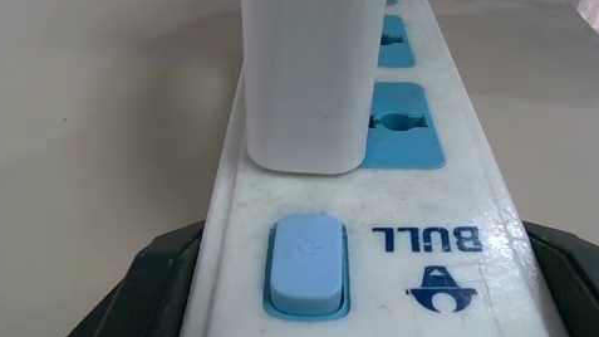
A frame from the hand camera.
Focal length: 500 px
Reading the picture as a north-up map, is the blue switch further north than the white charger? -> No.
Suppose a haze effect is added that grows stronger toward the bottom of the picture; which of the white charger or the blue switch looks hazier? -> The blue switch.
